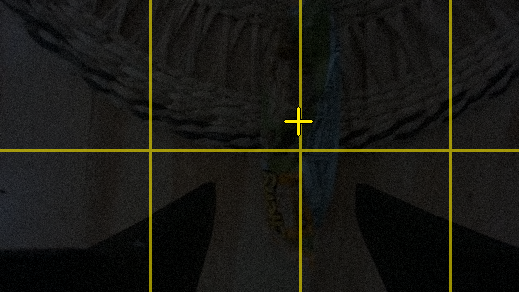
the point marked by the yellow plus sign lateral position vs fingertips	6 mm to the right.
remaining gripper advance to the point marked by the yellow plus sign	14 mm.
